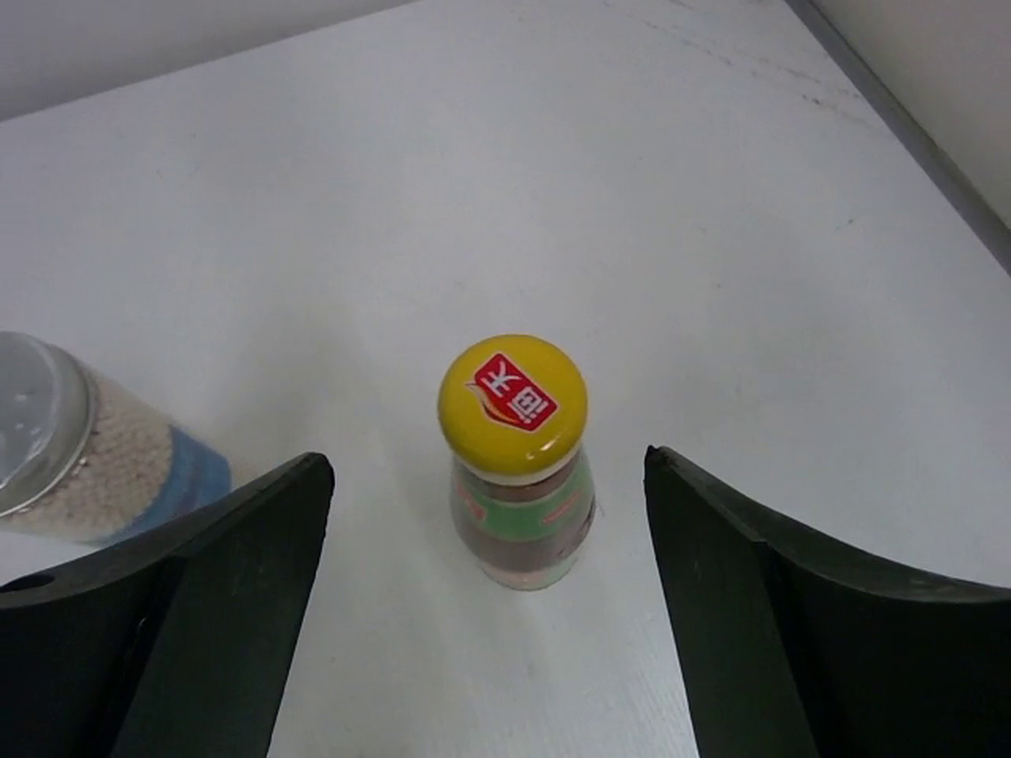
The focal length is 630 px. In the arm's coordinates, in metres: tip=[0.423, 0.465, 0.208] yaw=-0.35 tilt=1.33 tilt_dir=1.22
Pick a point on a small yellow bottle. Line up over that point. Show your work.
Small yellow bottle: pixel (514, 403)
Going straight down, the gripper lands at: (486, 464)
Error right in the image ≈ 0.006 m
Error up in the image ≈ 0.007 m
Image right, in the arm's axes = (cos(yaw), sin(yaw)) = (cos(-0.35), sin(-0.35)) = (0.939, -0.343)
Image up, in the arm's axes = (-sin(yaw), cos(yaw)) = (0.343, 0.939)
Move = error right × image right + error up × image up = 0.006 × (0.939, -0.343) + 0.007 × (0.343, 0.939) = (0.008, 0.005) m
Goal = tip + move = (0.423, 0.465) + (0.008, 0.005) = (0.431, 0.470) m
Length of the move = √(0.008² + 0.005²) = 0.009 m
Already lined up (within 0.02 m)? 0.009 < 0.02, so yes
